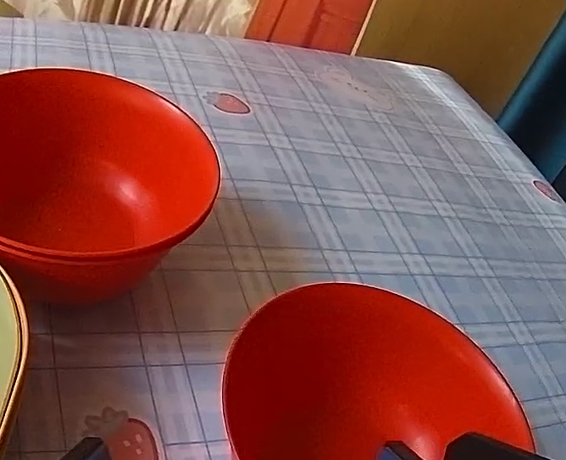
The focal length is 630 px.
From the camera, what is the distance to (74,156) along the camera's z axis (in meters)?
0.26

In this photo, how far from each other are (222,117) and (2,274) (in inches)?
8.52

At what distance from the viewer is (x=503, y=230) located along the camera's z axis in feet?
1.29

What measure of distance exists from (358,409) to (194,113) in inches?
8.08

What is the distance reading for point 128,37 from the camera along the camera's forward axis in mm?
416

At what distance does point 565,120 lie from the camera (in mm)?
641

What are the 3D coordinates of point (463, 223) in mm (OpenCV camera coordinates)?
(111, -5, 380)

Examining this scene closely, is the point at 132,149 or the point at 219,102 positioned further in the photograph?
the point at 219,102

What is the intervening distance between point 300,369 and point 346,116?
9.83 inches

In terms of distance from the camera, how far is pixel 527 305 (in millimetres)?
341

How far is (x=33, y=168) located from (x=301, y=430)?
151 millimetres

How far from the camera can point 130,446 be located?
195 mm

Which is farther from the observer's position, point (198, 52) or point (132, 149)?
point (198, 52)

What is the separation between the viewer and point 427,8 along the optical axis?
61.0 centimetres

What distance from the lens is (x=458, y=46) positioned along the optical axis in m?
0.67

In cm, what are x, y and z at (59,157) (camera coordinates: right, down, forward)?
(-9.4, -3.2, 25.8)

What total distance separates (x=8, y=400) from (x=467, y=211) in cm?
31.3

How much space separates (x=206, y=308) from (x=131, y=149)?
0.07 meters

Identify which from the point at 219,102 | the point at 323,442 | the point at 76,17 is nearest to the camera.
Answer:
the point at 323,442

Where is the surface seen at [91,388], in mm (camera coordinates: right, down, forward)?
(-65, 54, 206)

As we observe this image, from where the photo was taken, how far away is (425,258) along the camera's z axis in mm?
336

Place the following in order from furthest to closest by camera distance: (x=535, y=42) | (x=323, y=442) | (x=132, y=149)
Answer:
(x=535, y=42)
(x=132, y=149)
(x=323, y=442)

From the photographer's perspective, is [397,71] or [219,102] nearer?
[219,102]
